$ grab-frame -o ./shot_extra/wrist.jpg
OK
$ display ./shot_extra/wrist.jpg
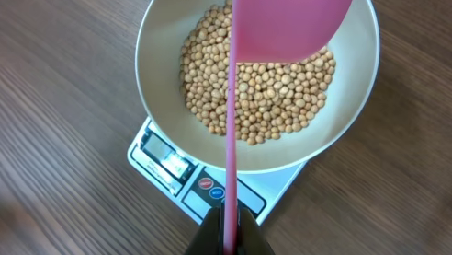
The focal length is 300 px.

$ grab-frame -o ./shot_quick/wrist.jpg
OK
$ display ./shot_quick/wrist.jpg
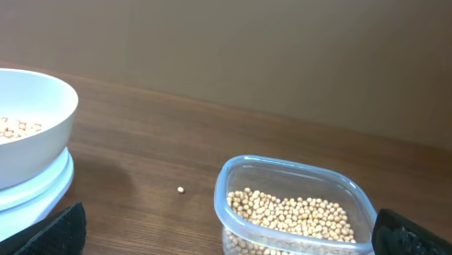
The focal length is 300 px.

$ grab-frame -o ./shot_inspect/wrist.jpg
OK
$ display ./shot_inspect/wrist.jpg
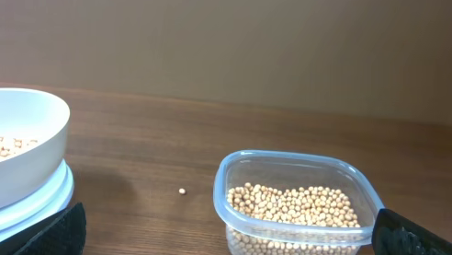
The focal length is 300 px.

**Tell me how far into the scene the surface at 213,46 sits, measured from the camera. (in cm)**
57.7 cm

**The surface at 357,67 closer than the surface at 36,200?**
No

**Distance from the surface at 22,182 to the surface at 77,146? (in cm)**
18.2 cm

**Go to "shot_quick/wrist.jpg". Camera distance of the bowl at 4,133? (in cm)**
31.6 cm

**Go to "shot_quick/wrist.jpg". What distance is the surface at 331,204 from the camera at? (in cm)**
34.5 cm

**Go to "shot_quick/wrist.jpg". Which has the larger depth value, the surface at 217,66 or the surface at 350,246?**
The surface at 217,66

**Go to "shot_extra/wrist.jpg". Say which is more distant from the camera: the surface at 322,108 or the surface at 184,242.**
The surface at 184,242

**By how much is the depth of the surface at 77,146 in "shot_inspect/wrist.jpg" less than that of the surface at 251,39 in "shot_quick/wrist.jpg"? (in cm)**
12.5 cm

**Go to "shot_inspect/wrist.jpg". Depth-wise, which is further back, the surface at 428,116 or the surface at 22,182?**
The surface at 428,116

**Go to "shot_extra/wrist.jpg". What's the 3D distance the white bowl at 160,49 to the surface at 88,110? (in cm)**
15.9 cm

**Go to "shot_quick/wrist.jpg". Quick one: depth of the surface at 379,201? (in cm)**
44.0 cm

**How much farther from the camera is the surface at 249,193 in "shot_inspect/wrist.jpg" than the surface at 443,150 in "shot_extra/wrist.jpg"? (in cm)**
8.8 cm

